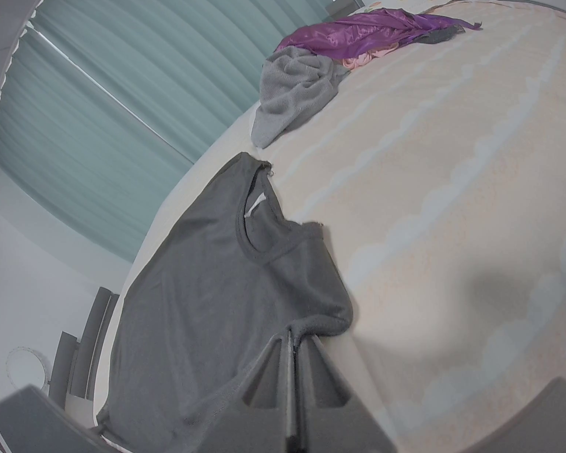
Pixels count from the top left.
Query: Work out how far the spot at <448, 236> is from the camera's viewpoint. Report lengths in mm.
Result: 81 millimeters
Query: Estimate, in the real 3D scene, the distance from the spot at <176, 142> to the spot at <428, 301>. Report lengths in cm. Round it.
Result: 175 centimeters
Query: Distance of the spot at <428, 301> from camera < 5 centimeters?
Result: No
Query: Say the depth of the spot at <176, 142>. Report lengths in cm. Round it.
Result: 137 centimeters
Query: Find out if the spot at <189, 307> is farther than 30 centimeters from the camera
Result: No
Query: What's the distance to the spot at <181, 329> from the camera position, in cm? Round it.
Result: 18 centimeters
